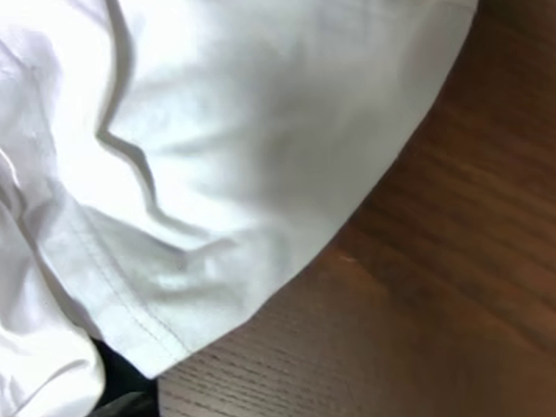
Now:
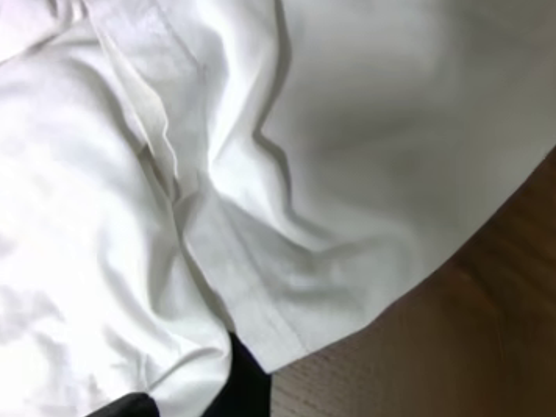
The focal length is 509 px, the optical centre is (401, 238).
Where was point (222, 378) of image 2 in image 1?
[97, 389]
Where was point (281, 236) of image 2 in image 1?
[150, 237]
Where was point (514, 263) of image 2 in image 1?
[397, 241]
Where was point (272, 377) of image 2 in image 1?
[158, 382]
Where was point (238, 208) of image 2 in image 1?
[98, 212]
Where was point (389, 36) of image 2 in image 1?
[239, 23]
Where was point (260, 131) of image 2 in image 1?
[106, 130]
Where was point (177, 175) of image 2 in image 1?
[18, 184]
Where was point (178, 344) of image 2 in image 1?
[44, 359]
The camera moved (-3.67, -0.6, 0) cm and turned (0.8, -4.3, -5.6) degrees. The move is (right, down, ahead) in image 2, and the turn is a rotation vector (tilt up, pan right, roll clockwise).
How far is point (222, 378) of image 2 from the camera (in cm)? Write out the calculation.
Same point in image 1: (97, 389)
Lens distortion: small
With the camera's turn undone = (97, 389) rotated by (-0.8, 4.3, 5.6) degrees = (133, 363)
Shift in x = 133 − 222 = -89 px
Pixels from centre = 133 − 401 = -268 px
Depth = (focal length × move right − pixels from centre × move ahead) / shift = (509 × (-3.67) − (-268) × 0) / (-89) = (-1868.03 − 0) / (-89) = -1868.03 / (-89) = 21.0 cm
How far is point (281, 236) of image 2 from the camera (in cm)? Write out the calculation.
Same point in image 1: (150, 237)
Lens distortion: small
With the camera's turn undone = (150, 237) rotated by (-0.8, 4.3, 5.6) degrees = (197, 222)
Shift in x = 197 − 281 = -84 px
Pixels from centre = 197 − 401 = -204 px
Depth = (focal length × move right − pixels from centre × move ahead) / shift = (509 × (-3.67) − (-204) × 0) / (-84) = (-1868.03 − 0) / (-84) = -1868.03 / (-84) = 22.2 cm
